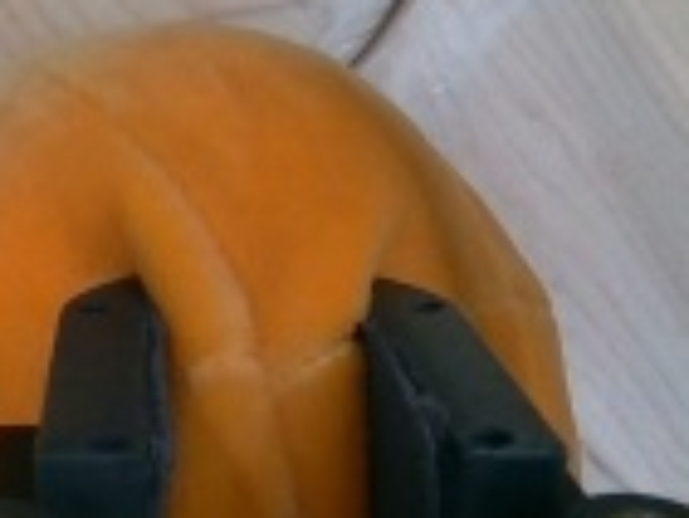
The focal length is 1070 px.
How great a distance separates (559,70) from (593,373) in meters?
0.073

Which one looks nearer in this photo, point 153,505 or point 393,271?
point 153,505

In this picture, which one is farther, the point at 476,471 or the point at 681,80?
the point at 681,80

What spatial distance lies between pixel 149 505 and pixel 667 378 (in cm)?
21.0

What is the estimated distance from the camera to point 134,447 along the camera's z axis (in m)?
0.073

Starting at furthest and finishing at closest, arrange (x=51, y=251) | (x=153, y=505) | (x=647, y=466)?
(x=647, y=466) > (x=51, y=251) > (x=153, y=505)

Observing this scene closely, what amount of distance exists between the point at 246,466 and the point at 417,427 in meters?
0.016

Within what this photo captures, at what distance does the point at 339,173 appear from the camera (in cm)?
11.3

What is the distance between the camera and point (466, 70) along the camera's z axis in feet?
0.871

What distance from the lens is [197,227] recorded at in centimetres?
9.5

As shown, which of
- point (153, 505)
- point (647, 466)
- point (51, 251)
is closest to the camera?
point (153, 505)

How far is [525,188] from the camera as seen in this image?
0.264 metres

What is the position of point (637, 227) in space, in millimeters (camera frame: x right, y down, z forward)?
(68, -7, 268)

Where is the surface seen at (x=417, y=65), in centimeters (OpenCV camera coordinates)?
(1.6, -4.6, 26.3)

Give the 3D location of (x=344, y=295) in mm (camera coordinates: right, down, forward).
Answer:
(0, 3, 96)

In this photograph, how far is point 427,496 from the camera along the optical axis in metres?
0.077

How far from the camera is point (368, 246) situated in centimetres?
10.5

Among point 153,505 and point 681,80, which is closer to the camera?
point 153,505

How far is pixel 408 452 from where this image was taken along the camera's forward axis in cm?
8.2

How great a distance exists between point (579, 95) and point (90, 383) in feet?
0.688

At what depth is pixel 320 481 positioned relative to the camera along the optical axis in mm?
89
